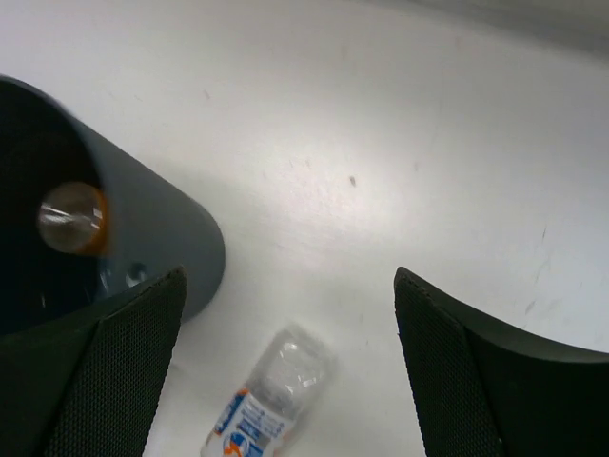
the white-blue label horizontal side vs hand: left
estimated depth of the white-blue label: 13.5 in
